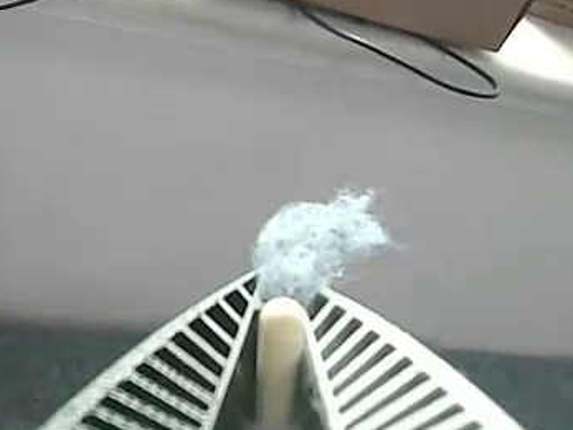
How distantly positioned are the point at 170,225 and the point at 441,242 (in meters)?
0.194

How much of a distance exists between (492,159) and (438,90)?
75 mm

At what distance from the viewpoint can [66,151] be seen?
1.470 feet

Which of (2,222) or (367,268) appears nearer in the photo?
(2,222)

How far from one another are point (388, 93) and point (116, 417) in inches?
14.63

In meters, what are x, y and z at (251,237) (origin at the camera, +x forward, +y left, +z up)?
(0.511, 0.024, -0.015)

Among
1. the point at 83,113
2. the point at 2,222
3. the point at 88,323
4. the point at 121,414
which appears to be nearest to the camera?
the point at 121,414

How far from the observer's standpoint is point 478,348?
62.5cm

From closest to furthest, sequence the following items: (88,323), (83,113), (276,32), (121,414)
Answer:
1. (121,414)
2. (276,32)
3. (83,113)
4. (88,323)

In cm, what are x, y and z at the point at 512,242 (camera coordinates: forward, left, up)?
(54.9, -16.7, -2.0)

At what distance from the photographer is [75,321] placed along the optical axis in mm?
538

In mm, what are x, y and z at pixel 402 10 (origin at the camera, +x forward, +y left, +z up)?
(387, -61, 108)

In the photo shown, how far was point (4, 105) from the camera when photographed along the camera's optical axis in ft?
1.386

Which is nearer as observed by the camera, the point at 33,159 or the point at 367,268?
the point at 33,159

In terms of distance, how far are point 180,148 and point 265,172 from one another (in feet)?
0.186

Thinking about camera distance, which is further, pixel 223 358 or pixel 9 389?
pixel 9 389

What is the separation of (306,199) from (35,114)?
0.177 metres

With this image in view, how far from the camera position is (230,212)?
0.496 metres

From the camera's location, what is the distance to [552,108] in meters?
0.441

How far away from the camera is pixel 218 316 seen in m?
0.127

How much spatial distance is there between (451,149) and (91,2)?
0.243 metres

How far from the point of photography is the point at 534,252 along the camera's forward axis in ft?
1.832

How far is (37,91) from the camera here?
419 mm
